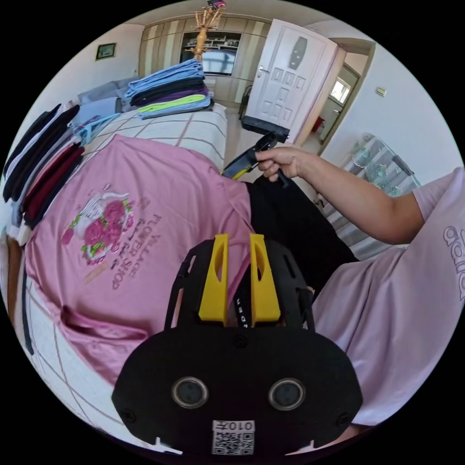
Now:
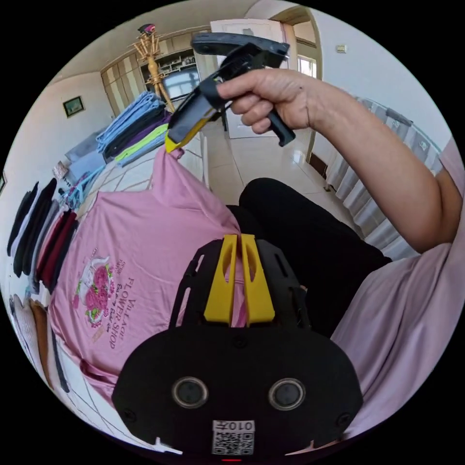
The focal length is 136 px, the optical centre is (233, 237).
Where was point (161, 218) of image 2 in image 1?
[194, 173]
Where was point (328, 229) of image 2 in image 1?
[321, 224]
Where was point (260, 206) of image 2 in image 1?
[275, 192]
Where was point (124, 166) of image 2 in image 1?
[145, 119]
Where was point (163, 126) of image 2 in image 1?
[198, 96]
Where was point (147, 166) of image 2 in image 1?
[175, 126]
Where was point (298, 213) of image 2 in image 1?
[302, 206]
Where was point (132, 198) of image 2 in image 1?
[161, 148]
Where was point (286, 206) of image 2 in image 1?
[295, 199]
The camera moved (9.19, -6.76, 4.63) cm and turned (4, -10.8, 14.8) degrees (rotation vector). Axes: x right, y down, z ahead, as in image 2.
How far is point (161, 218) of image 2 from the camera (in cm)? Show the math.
In image 1: (194, 173)
Lens distortion: too large to triangulate
Depth by eye ≈ 27.6 cm
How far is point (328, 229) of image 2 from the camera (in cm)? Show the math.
In image 1: (321, 224)
Lens distortion: too large to triangulate
Depth by eye ≈ 24.2 cm
